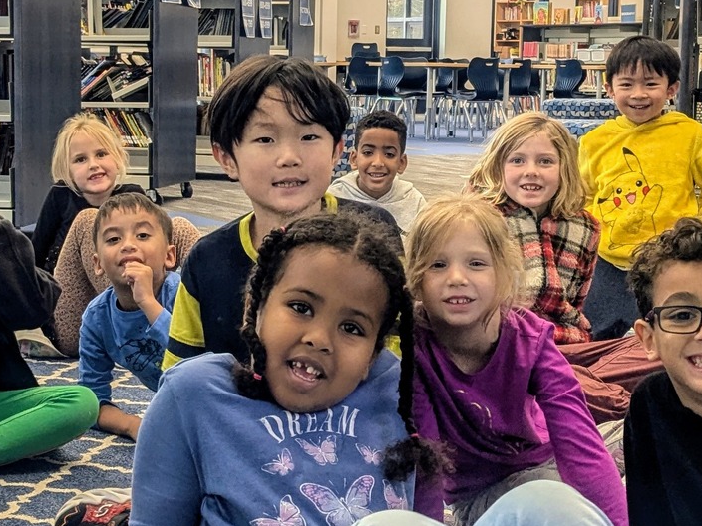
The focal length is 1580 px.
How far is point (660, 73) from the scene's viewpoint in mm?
4533

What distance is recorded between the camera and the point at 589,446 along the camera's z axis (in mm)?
2193

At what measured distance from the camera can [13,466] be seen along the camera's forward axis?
3.46 m

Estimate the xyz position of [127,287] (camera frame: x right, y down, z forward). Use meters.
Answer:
(-0.51, 0.06, 3.59)

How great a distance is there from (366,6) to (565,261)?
50.2ft

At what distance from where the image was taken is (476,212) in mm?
2258

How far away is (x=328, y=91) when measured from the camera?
2.30 metres

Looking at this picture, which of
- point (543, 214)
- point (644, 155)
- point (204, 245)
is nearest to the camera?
point (204, 245)

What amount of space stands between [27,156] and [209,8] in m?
3.59

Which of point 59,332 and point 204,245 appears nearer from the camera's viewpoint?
point 204,245

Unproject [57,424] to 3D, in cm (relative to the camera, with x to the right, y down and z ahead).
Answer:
(-63, 35, 337)

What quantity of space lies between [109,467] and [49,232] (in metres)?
1.20

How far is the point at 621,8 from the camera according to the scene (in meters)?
20.8

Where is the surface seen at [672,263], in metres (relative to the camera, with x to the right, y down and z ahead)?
(0.39, 0.00, 1.93)

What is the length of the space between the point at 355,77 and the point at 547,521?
48.4ft

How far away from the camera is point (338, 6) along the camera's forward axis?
60.4 feet

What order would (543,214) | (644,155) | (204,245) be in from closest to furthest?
(204,245) → (543,214) → (644,155)

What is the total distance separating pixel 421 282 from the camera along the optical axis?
7.21 ft

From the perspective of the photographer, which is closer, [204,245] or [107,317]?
[204,245]

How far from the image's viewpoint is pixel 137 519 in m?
1.70

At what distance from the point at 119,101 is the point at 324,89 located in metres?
6.87

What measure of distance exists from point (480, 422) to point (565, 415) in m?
0.12
